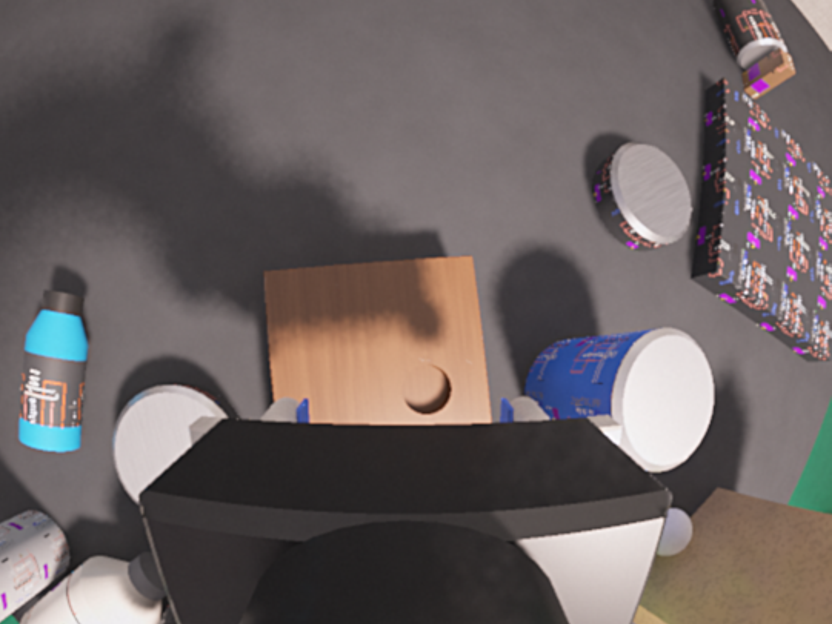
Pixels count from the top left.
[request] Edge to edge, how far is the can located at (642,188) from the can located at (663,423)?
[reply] 3 inches
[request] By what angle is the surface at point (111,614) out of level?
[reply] 37°
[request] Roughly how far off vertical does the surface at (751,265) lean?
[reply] 90°
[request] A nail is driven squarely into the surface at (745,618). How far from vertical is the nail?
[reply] 90°
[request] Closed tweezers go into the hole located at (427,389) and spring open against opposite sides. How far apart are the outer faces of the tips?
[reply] 1 inch
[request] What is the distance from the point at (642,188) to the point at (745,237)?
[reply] 5 inches
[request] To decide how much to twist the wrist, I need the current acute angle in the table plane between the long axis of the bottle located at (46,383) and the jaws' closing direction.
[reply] 84°
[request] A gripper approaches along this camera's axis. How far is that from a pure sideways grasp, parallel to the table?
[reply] 78°
